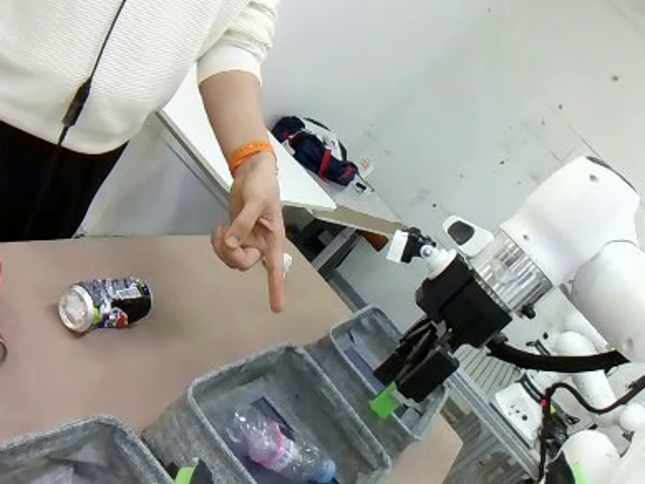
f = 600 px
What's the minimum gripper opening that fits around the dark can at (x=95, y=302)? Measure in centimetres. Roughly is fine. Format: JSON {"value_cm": 6}
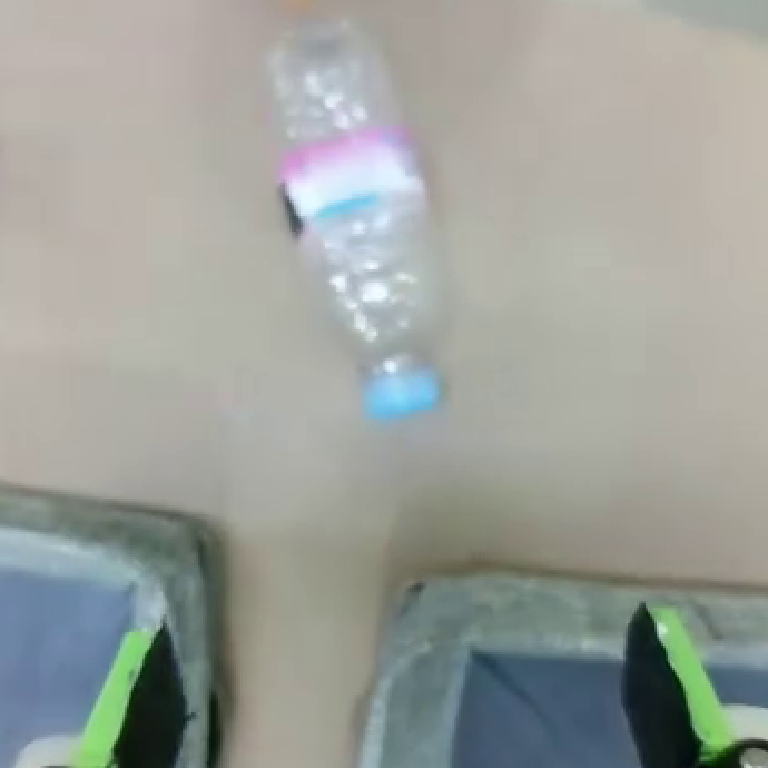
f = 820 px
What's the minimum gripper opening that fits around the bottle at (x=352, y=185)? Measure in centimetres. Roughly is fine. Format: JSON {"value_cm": 5}
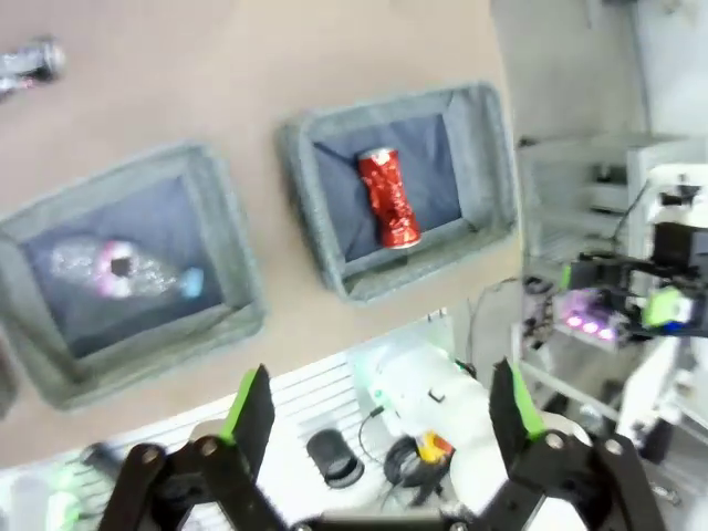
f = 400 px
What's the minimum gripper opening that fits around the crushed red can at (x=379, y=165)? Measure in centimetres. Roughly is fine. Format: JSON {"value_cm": 4}
